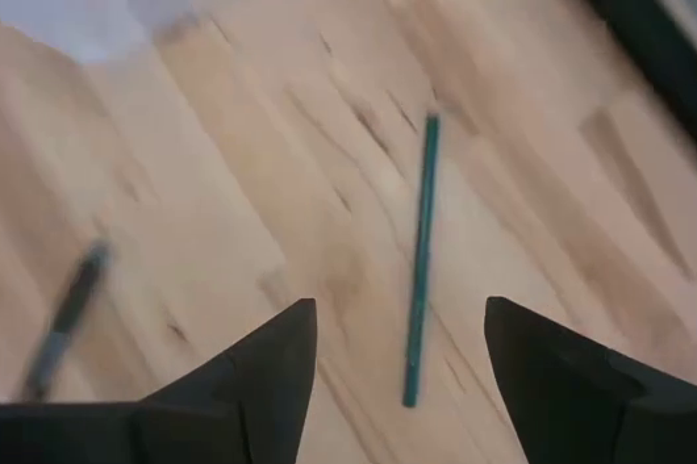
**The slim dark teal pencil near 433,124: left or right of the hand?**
right

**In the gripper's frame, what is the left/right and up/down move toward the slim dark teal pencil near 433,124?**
right 3.0 centimeters and up 3.2 centimeters

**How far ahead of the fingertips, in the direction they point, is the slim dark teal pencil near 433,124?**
15.2 centimeters

